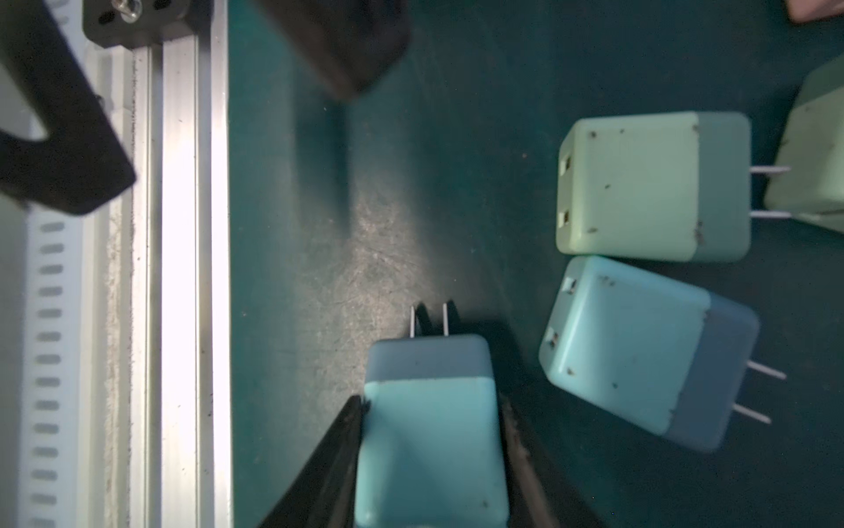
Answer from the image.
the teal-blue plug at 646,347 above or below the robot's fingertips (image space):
above
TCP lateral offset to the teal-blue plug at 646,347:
right 6.0 cm
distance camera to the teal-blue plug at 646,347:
8.5 cm
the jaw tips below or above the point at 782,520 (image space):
above
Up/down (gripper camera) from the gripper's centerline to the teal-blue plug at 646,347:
up
